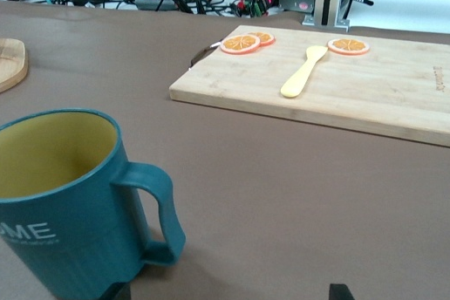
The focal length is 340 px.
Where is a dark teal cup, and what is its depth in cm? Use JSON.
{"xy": [83, 245], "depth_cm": 18.5}
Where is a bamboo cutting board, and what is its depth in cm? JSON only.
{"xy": [400, 91], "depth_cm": 38.1}
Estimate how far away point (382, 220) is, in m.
0.261
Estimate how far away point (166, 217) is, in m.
0.192
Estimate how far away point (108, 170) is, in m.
0.173
